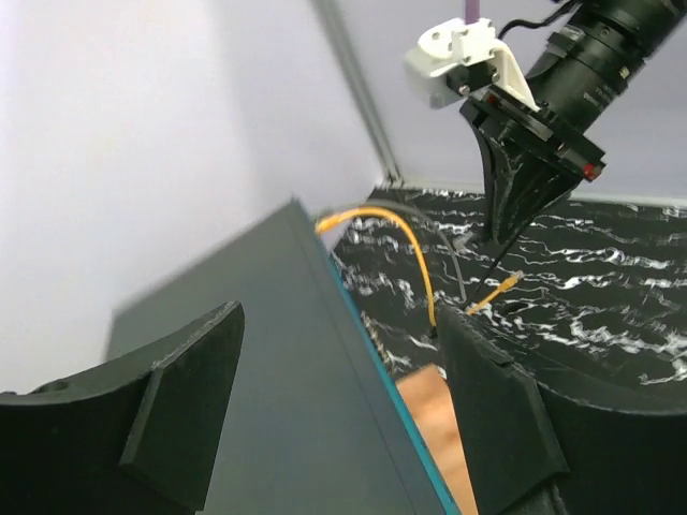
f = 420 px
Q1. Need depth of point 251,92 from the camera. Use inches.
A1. 26.7 inches

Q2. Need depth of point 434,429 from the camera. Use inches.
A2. 22.5 inches

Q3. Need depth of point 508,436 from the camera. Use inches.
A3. 3.5 inches

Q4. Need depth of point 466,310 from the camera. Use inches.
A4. 26.9 inches

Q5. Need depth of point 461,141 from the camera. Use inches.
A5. 33.3 inches

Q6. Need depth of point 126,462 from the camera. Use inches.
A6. 2.9 inches

